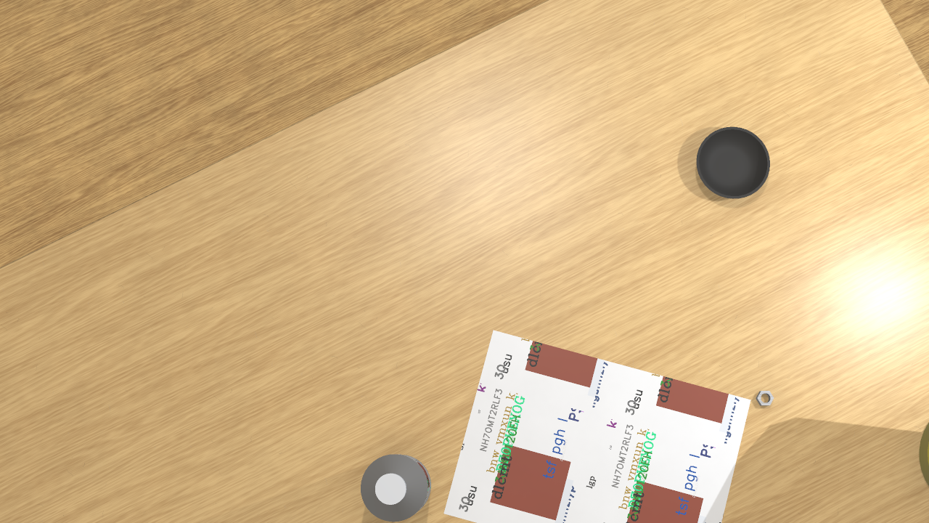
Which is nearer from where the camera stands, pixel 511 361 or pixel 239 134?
pixel 511 361

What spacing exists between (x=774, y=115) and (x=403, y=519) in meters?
0.63

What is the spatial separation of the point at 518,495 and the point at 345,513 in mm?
191

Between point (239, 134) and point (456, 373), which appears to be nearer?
point (456, 373)

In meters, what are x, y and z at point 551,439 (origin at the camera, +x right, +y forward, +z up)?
(0.096, 1.443, -0.198)

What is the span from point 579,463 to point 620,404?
80mm

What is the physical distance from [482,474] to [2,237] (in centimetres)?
119.0

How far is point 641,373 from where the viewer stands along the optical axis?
1454 mm

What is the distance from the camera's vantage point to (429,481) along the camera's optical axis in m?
1.39

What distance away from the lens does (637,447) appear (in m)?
1.44

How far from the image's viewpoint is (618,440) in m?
1.44

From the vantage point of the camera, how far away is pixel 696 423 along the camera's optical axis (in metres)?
1.45

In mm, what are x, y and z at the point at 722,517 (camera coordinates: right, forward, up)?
(284, 1429, -281)

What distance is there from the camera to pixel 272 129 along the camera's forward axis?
227.9cm

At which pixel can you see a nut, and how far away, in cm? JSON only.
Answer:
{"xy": [769, 396], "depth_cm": 144.2}

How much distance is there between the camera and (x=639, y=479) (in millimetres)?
1436

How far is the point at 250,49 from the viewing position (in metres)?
2.30

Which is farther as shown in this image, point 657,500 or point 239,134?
point 239,134
